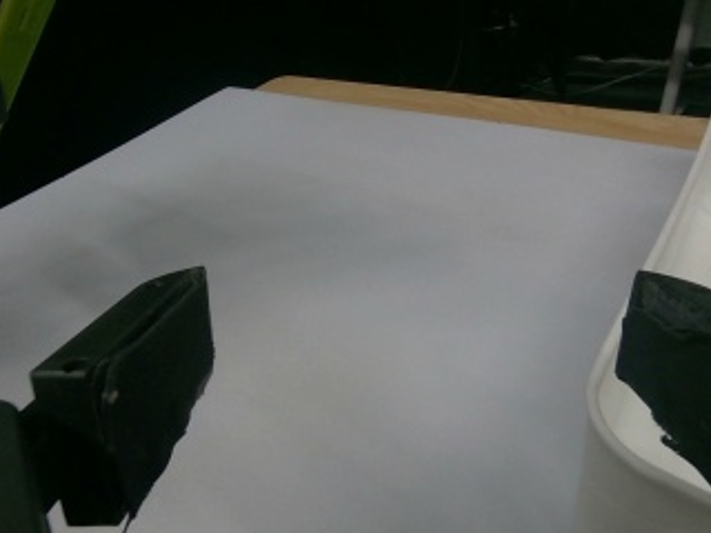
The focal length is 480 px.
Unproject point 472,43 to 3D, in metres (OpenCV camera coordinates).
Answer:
(0.376, -0.719, 1.537)

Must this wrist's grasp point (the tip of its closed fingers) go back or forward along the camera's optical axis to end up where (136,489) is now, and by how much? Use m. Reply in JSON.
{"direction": "back", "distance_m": 0.046}

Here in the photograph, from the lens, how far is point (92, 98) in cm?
107.8

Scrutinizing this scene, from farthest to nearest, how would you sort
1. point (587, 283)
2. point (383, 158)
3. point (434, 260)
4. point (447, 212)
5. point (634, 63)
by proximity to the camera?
point (634, 63) → point (383, 158) → point (447, 212) → point (434, 260) → point (587, 283)

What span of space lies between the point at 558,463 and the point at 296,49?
1504mm

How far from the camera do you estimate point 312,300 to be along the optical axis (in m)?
0.313

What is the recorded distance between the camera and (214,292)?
1.112 ft

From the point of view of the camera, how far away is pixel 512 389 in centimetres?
23.7

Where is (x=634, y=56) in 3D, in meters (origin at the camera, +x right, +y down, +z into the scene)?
(1.090, -0.821, 1.846)

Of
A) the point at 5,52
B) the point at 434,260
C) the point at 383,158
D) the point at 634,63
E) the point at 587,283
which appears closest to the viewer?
the point at 5,52

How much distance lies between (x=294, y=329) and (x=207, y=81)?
119.0 centimetres

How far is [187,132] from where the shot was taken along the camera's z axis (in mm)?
567

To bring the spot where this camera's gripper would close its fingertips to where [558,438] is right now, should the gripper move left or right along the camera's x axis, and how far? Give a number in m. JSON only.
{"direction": "right", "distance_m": 0.080}

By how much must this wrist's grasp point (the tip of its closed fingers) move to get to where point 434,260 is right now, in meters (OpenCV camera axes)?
(0.041, -0.010, 0.208)

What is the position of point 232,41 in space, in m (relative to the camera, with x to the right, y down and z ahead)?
(-0.336, -0.618, 1.320)

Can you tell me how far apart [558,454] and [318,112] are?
440 millimetres

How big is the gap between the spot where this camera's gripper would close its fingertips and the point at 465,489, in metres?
0.135

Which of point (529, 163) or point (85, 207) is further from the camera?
point (85, 207)

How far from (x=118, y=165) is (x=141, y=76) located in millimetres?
749

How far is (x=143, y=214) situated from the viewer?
44.3 cm

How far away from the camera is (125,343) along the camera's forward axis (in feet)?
0.221

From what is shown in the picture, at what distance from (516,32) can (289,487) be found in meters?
1.915

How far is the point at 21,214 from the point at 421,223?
0.409 m

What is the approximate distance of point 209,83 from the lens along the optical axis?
1.301m

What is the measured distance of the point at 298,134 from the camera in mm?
509

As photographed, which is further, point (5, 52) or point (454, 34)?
point (454, 34)

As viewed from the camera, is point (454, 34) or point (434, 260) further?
point (454, 34)
